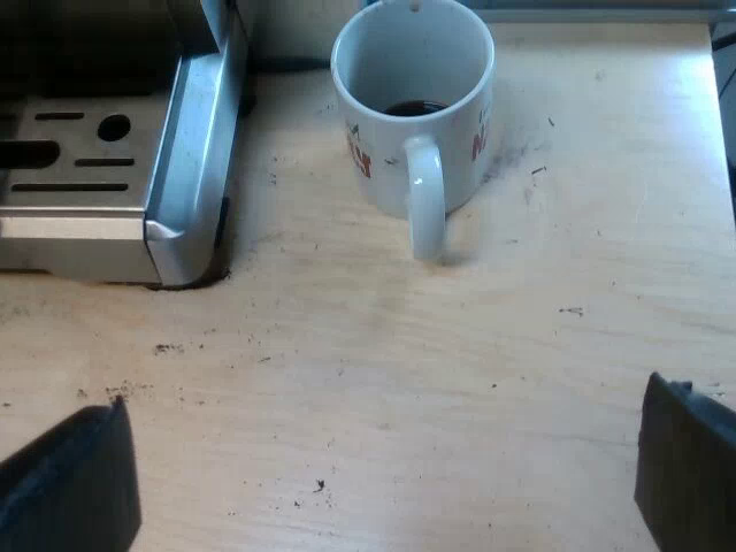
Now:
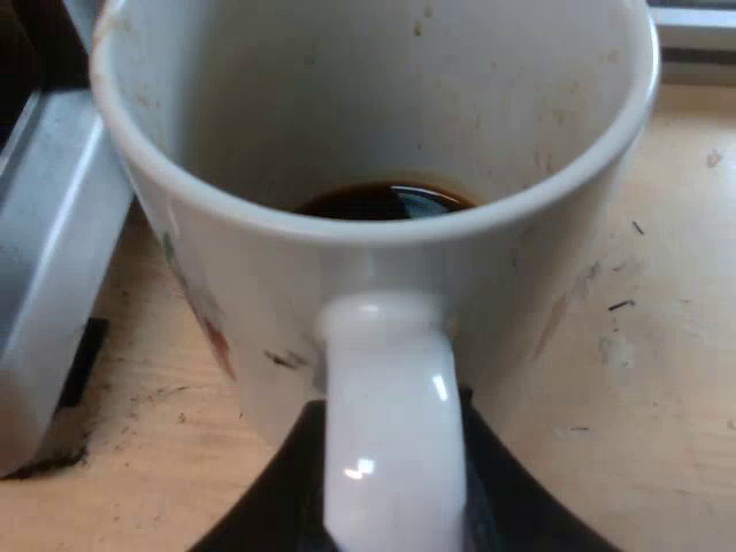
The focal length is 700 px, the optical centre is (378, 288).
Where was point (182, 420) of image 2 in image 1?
[282, 251]
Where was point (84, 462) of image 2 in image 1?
[229, 277]
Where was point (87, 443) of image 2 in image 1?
[229, 266]
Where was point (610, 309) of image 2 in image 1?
[532, 173]
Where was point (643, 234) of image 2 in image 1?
[553, 125]
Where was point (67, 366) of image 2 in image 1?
[217, 221]
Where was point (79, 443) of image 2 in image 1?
[225, 266]
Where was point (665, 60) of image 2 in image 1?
[571, 7]
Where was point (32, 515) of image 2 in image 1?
[206, 306]
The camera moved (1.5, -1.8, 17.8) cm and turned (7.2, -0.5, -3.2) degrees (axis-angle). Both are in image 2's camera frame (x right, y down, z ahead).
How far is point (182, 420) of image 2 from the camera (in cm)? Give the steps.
In image 1: (282, 251)
Lens distortion: small
Without the rotation = (282, 251) rotated by (-7.2, 0.5, 3.2) degrees = (288, 334)
Parallax in x = 288 - 182 = 106 px
Pixels from centre = 288 - 378 = -90 px
Depth = (focal length * move right - pixels from centre * move ahead) / parallax = (700 * 1.5 - (-90) * 17.8) / 106 = (1050 - (-1602)) / 106 = 2652 / 106 = 25.0 cm
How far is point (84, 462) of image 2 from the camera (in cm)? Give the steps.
In image 1: (229, 277)
Lens distortion: small
Without the rotation = (229, 277) rotated by (-7.2, 0.5, 3.2) degrees = (233, 357)
Parallax in x = 233 - 84 = 149 px
Pixels from centre = 233 - 378 = -145 px
Depth = (focal length * move right - pixels from centre * move ahead) / parallax = (700 * 1.5 - (-145) * 17.8) / 149 = (1050 - (-2581)) / 149 = 3631 / 149 = 24.4 cm
